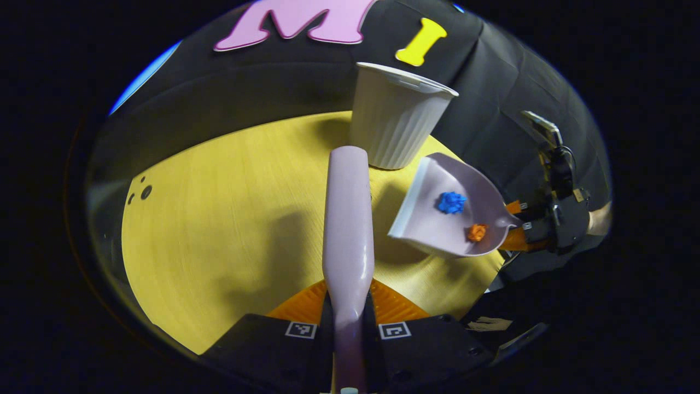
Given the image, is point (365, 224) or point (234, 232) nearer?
point (365, 224)

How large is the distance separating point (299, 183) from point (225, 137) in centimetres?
27.8

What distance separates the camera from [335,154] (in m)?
0.146

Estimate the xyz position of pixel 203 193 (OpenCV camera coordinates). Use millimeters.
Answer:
(-274, -14, 243)

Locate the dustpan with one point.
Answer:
[432, 218]

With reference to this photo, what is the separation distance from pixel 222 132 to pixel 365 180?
0.436 metres

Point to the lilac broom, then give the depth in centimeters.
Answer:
[347,218], 11.8 centimeters

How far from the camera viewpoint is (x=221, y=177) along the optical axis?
0.887ft

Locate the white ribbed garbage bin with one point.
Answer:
(395, 129)

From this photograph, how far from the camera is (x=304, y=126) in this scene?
1.295 ft

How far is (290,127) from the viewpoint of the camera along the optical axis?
385mm

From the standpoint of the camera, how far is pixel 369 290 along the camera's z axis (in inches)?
4.42

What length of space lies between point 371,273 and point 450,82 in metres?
0.605

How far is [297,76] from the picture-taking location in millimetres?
299

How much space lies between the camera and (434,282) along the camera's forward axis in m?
0.226

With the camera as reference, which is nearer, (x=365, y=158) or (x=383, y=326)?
(x=383, y=326)

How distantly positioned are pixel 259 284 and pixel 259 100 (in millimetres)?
425

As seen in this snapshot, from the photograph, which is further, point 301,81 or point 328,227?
point 301,81

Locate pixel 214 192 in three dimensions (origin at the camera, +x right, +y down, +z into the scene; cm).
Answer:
(-24.7, -1.6, 24.9)

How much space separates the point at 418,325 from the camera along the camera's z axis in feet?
0.203

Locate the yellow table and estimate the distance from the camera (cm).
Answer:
[218,218], 22.7 cm
